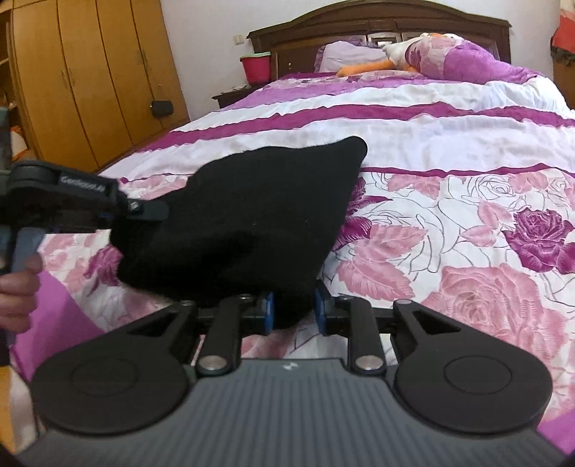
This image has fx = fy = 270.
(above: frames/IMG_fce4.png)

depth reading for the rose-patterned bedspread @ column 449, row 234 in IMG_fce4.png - 19.3cm
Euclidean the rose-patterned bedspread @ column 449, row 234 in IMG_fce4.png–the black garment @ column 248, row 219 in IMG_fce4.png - 15.9cm
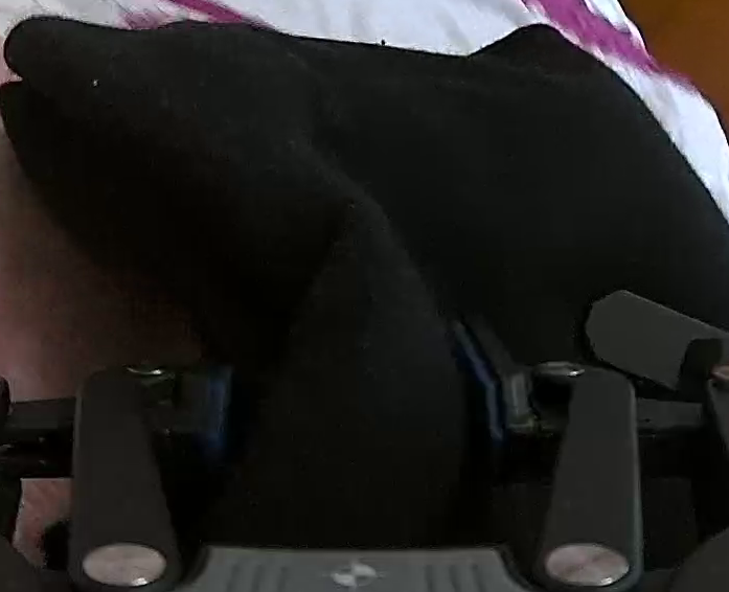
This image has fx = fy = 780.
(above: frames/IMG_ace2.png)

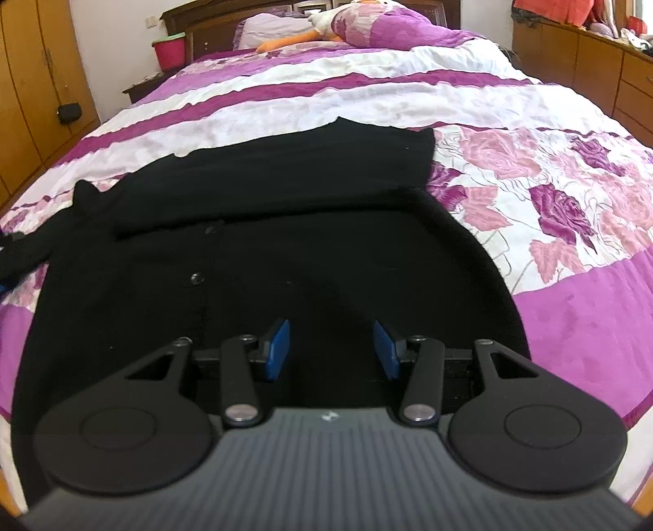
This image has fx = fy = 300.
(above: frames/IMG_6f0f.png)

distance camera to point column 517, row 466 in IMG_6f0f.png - 3.6cm
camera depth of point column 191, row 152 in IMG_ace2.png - 16.1cm
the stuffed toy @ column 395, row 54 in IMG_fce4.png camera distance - 120.7cm
